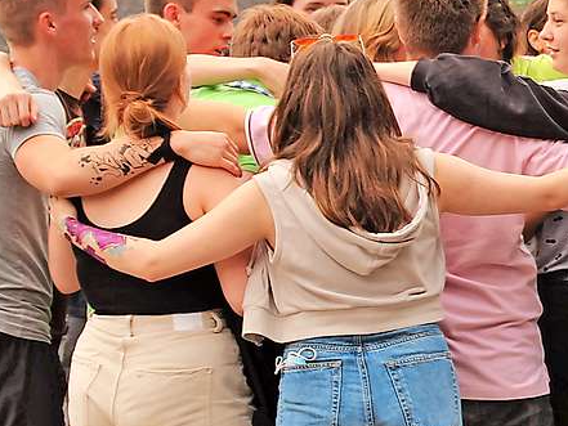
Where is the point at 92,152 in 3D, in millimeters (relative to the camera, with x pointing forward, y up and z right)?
(3464, 138, -436)

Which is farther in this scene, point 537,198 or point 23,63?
point 23,63

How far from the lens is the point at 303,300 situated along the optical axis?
3.26 metres

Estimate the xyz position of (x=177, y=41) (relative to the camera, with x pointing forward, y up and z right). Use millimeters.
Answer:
(3482, 394, -245)

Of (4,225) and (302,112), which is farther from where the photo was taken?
(4,225)

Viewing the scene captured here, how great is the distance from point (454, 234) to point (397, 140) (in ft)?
1.28

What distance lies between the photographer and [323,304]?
3240mm

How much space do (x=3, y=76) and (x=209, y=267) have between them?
787mm

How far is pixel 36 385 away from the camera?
3829mm

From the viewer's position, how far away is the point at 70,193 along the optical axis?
137 inches

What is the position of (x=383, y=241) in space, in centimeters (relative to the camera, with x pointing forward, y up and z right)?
(319, -6, 21)

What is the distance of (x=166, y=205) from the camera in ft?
11.2

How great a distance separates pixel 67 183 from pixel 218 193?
353 millimetres

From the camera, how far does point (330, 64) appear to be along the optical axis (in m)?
3.27

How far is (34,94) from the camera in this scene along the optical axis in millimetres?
3802

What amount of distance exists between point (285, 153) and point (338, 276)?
0.29 meters

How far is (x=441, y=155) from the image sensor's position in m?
3.33

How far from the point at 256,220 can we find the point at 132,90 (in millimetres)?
492

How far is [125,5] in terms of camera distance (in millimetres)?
15760

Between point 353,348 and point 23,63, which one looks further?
point 23,63

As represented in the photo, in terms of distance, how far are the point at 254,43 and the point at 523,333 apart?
1.10 meters
